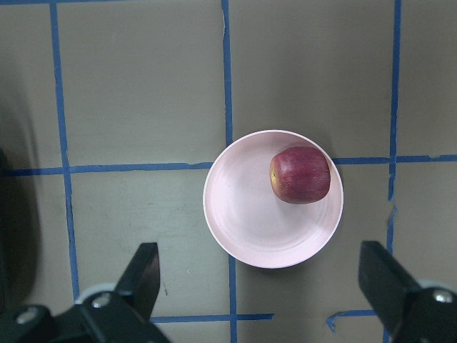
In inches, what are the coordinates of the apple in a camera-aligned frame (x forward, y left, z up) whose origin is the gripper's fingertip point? (9.9, -2.7, 1.2)
